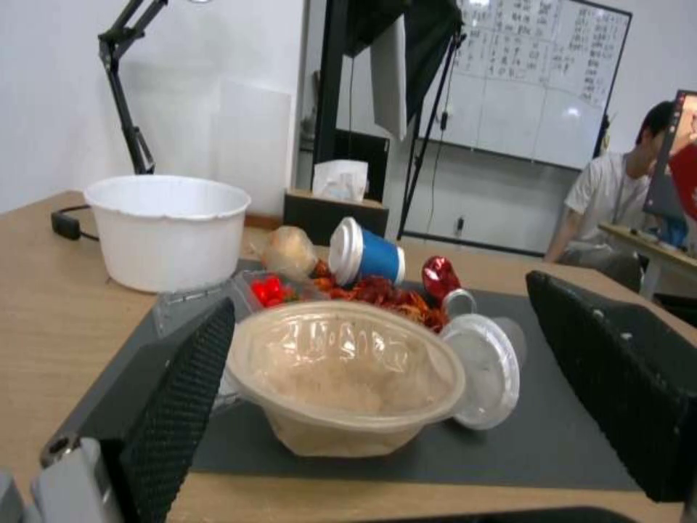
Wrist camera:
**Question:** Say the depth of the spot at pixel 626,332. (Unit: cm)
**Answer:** about 8.5 cm

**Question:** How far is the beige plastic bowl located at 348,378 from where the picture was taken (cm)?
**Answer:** about 33.6 cm

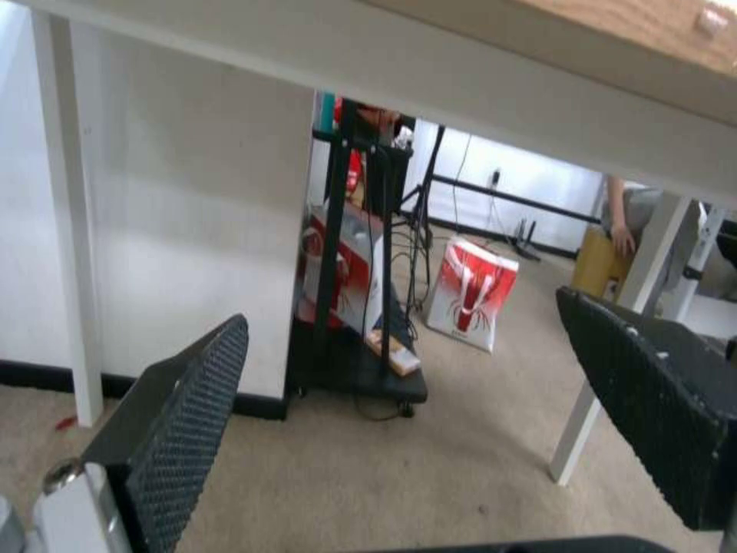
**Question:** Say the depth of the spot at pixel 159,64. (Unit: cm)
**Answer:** about 69.0 cm

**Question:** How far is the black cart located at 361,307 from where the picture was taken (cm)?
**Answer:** about 111.6 cm

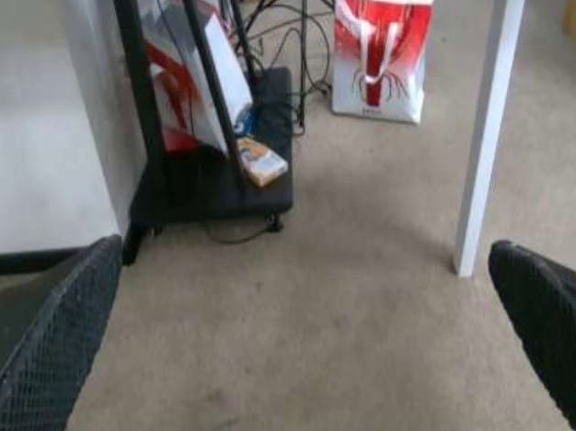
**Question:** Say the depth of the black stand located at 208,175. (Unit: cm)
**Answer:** about 117.4 cm

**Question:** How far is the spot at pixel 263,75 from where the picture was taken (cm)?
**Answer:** about 155.1 cm

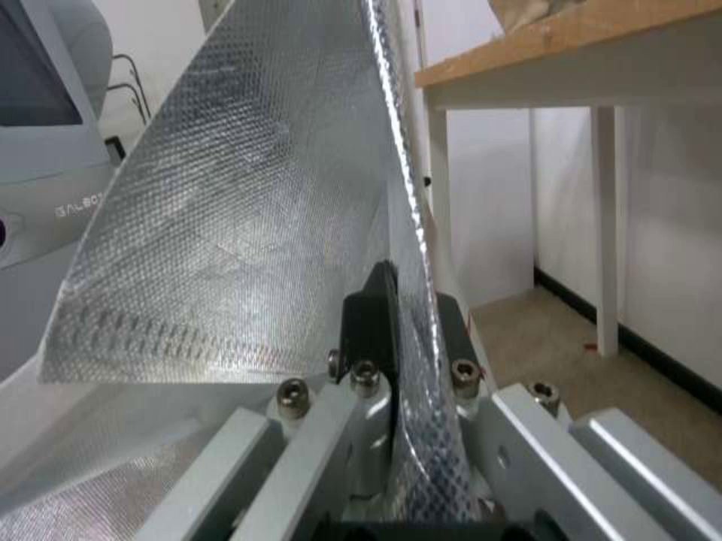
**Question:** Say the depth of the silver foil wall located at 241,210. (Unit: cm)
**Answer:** about 17.2 cm

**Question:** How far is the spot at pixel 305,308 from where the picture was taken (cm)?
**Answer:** about 18.7 cm

